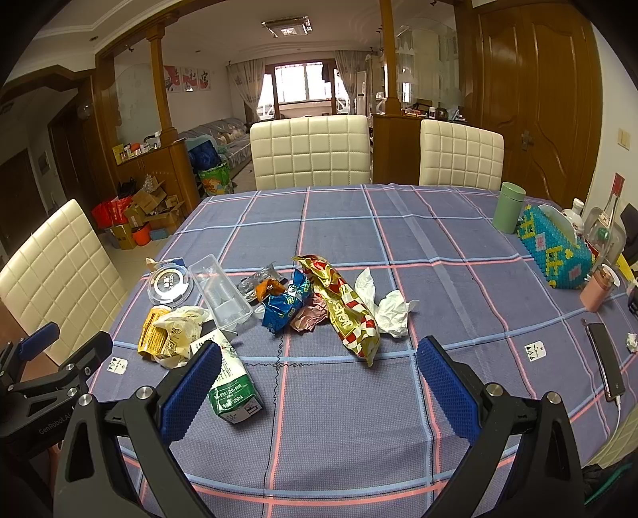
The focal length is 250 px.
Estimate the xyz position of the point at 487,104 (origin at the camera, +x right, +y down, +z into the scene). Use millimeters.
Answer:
(1403, -1381, 1314)

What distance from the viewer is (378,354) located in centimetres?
27.6

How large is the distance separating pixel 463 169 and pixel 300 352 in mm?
906

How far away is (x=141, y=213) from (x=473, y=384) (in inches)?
106.22

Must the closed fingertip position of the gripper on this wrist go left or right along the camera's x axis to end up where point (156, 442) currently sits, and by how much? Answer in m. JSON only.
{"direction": "left", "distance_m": 0.044}

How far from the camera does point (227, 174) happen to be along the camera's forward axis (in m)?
2.594

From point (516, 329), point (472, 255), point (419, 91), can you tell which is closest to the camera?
point (516, 329)

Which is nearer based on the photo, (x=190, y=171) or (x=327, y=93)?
(x=190, y=171)

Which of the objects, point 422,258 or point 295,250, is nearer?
point 422,258

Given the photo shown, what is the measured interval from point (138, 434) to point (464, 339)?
34.0cm

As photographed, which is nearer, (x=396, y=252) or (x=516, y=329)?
(x=516, y=329)

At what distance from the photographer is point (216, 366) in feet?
0.330

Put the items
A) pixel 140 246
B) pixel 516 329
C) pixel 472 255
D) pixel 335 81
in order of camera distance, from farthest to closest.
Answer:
pixel 335 81 > pixel 140 246 > pixel 472 255 > pixel 516 329

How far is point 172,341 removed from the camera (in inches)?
10.27

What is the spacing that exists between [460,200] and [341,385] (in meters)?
0.611

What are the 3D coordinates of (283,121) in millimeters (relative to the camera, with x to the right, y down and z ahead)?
(-117, -498, 702)

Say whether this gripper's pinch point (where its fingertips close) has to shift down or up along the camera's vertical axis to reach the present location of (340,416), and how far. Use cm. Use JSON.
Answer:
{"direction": "down", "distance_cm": 11.4}

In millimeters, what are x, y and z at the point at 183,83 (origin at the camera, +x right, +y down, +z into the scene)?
(-2272, -3160, 2727)

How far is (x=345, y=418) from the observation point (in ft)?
0.717

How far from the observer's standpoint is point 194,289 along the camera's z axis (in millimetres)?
385

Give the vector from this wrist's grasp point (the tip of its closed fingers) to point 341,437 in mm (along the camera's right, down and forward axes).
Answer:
(22, 129, 73)

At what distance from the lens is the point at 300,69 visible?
4348 millimetres

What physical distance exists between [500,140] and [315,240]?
91.8 cm

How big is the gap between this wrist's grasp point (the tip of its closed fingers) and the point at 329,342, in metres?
0.175

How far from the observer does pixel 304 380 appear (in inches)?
10.10

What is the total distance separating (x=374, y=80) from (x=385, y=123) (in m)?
3.347

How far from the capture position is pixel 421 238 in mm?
457
